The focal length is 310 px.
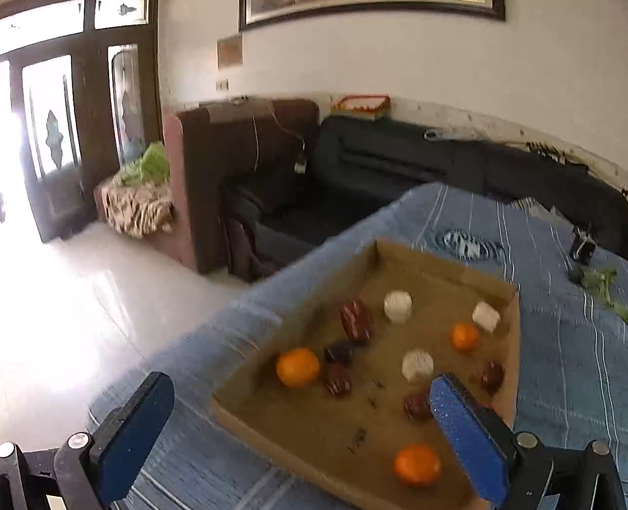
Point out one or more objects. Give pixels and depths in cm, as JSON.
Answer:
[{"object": "black sofa", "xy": [404, 164], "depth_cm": 147.1}, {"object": "brown armchair", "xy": [230, 159], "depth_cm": 146.7}, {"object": "shallow cardboard tray", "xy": [448, 269], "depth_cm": 36.3}]

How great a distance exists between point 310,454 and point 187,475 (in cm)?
9.1

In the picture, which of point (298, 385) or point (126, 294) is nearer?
point (298, 385)

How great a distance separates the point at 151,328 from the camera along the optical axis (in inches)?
51.35

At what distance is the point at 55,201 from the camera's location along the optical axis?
2127 millimetres

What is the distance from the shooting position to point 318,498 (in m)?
0.150

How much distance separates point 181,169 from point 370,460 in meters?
1.433

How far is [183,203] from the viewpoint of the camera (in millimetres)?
1428

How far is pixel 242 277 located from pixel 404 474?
61.09 inches

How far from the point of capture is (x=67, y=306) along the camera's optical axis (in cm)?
138.8

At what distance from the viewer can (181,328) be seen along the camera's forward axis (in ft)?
4.325

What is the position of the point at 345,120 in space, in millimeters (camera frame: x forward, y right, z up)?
(1625, 186, 773)

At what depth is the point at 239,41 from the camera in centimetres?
199.0

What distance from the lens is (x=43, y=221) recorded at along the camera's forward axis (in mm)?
2049

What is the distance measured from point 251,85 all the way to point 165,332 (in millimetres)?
1926

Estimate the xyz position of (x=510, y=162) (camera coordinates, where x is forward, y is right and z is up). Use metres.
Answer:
(1.171, 0.915, 0.452)

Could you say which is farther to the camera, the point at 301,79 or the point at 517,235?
the point at 301,79

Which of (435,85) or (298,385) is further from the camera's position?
(435,85)
